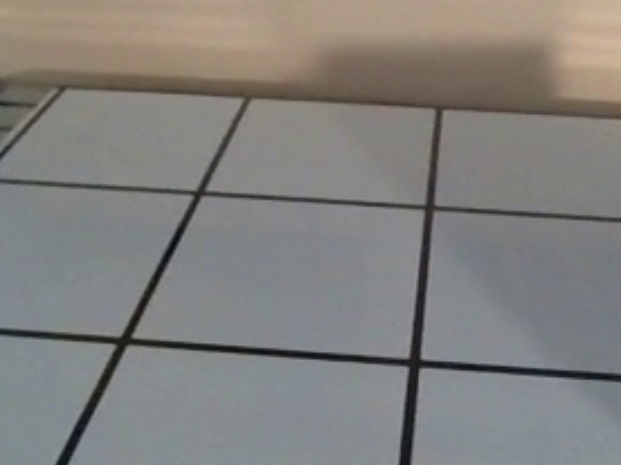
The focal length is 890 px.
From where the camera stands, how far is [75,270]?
13.65 inches

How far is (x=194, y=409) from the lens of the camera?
28.0 cm

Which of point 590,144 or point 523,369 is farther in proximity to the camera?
point 590,144

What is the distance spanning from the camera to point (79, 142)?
0.435 meters

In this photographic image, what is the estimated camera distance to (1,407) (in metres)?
0.285

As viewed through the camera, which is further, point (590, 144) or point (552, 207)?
point (590, 144)

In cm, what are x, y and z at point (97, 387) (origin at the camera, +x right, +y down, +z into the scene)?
(-6.7, 5.0, 29.1)

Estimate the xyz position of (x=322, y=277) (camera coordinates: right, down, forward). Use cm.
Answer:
(0.5, 1.7, 33.7)

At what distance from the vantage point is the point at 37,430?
0.275 meters

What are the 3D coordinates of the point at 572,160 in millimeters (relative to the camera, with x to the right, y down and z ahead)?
(123, -34, 408)

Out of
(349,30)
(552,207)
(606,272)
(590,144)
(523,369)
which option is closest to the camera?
(523,369)

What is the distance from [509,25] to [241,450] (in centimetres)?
29.6

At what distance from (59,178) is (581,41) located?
272 millimetres

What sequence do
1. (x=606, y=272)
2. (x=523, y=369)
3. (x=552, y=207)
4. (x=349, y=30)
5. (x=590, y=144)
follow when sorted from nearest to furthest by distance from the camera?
(x=523, y=369)
(x=606, y=272)
(x=552, y=207)
(x=590, y=144)
(x=349, y=30)

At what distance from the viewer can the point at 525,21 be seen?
0.465 m

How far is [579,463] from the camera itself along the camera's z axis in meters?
0.254

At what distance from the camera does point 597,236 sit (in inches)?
13.98

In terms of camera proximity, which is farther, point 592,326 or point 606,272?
point 606,272

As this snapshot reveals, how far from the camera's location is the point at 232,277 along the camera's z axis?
33.9 centimetres

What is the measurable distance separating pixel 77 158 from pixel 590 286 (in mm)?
238

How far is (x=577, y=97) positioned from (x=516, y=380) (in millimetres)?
244

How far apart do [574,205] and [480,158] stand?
0.182 ft

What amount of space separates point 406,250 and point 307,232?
0.041 m
